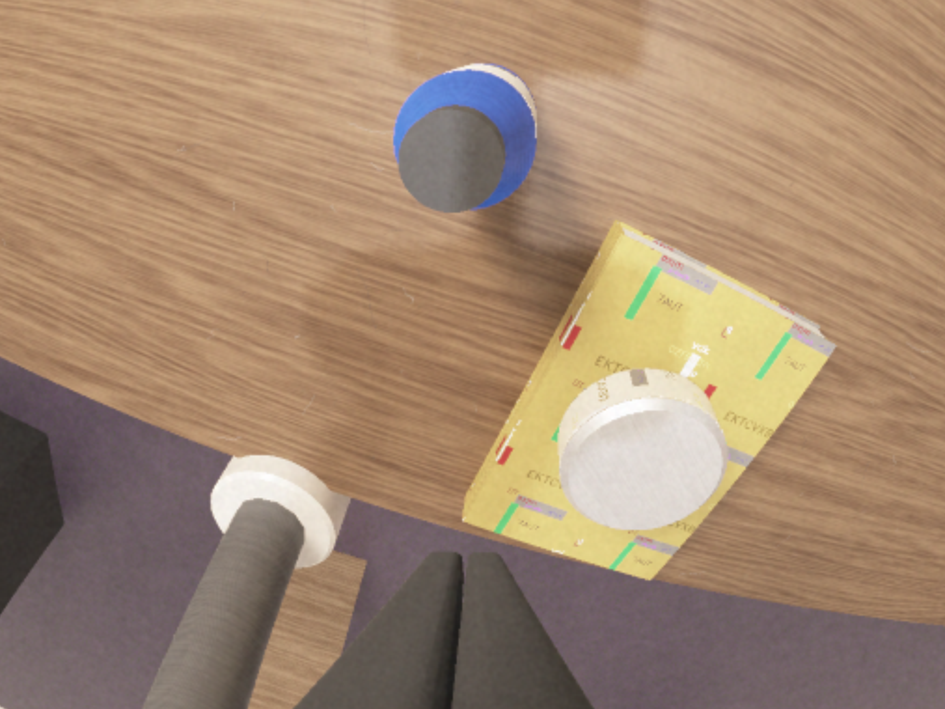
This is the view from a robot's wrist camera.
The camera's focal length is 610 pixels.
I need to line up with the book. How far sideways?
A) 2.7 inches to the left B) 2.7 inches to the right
B)
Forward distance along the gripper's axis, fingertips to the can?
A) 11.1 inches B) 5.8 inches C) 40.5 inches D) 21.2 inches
B)
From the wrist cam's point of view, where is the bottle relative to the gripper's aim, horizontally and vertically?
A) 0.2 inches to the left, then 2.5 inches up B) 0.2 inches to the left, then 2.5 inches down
A)
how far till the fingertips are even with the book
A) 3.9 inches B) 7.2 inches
B)
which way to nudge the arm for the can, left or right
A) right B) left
A)
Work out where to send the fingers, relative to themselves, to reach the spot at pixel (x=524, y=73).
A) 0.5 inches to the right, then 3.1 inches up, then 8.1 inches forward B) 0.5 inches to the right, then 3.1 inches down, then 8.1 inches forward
A)
